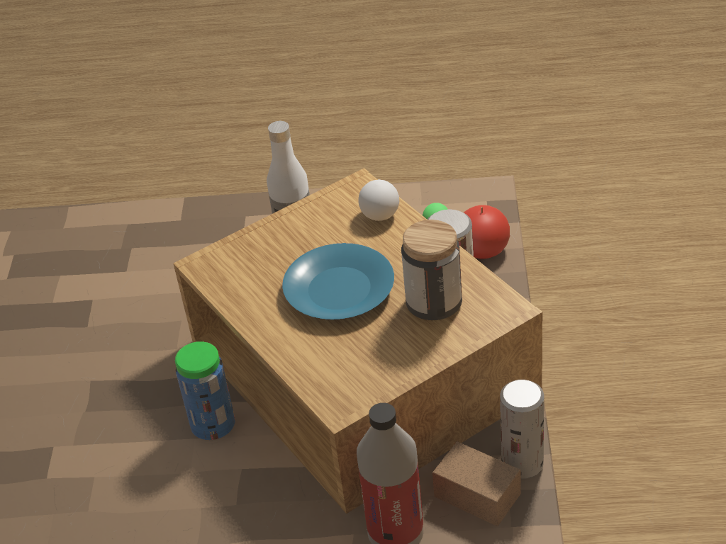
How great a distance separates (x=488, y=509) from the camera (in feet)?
5.203

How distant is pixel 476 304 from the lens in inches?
65.87

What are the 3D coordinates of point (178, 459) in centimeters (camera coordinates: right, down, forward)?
(-24.4, 24.7, 172.2)

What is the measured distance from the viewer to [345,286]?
1714mm

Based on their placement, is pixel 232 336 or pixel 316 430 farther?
pixel 232 336

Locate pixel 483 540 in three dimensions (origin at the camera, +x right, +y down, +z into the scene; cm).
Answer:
(14.6, 32.6, 158.5)

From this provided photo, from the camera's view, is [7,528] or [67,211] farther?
[67,211]

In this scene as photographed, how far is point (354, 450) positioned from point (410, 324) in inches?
7.25

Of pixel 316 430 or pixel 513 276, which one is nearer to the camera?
pixel 316 430

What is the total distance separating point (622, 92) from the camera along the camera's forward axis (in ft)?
11.329

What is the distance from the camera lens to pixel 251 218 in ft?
6.832

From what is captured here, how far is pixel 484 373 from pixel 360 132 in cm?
185.0

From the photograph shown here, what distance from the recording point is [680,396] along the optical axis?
2.653 meters

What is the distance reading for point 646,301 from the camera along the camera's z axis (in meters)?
2.864

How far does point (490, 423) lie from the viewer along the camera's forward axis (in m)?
1.718

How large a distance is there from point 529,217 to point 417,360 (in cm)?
155.4

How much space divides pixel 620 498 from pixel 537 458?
2.998ft
